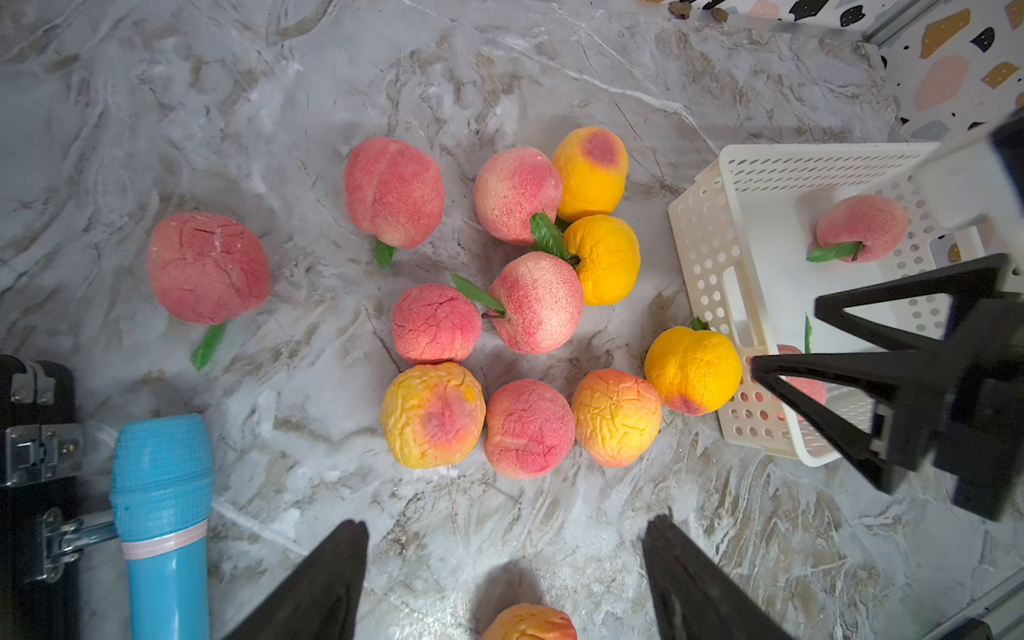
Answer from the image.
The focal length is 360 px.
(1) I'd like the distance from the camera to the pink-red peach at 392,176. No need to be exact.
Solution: roughly 24 cm
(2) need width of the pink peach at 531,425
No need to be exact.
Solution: roughly 6 cm
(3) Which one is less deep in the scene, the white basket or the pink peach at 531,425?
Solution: the pink peach
